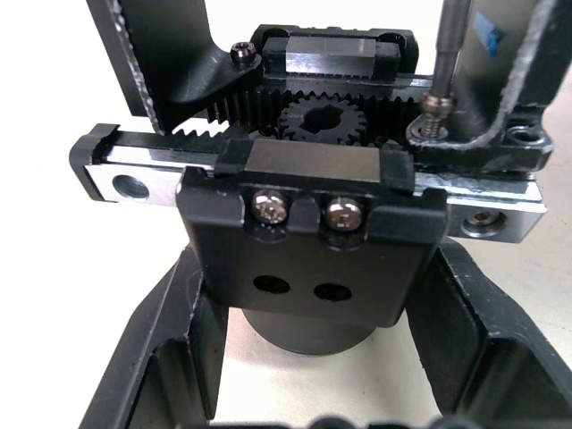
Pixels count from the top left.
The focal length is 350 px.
**what depth is the spot at [278, 406] at**
9.2 cm

**what depth is the spot at [12, 302] at**
11.6 cm

**what depth is the spot at [147, 366] at**
5.4 cm

**what depth is the spot at [192, 142] at**
7.1 cm

**what depth is the spot at [54, 234] at**
13.3 cm

**what depth is the spot at [348, 41] at**
7.4 cm

**Please report the distance between the lens and the spot at [450, 271].**
6.7 cm

